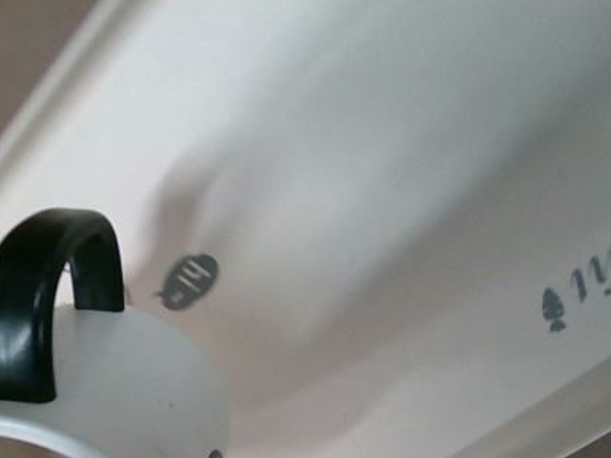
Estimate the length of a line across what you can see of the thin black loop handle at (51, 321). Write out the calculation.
Real size ≈ 4.5 cm
Endpoints: (51, 209), (51, 400)
Size in pixels = 400 − 209 = 191 px
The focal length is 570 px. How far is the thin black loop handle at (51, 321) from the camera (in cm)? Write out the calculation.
Distance from the camera = focal length × real size ÷ size in pixels = 570 × 4.5 ÷ 191 = 13.4 cm
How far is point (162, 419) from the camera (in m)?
0.136
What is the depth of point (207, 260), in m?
0.208
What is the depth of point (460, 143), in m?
0.179
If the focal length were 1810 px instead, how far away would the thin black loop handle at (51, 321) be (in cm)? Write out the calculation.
Distance from the camera = focal length × real size ÷ size in pixels = 1810 × 4.5 ÷ 191 = 42.6 cm
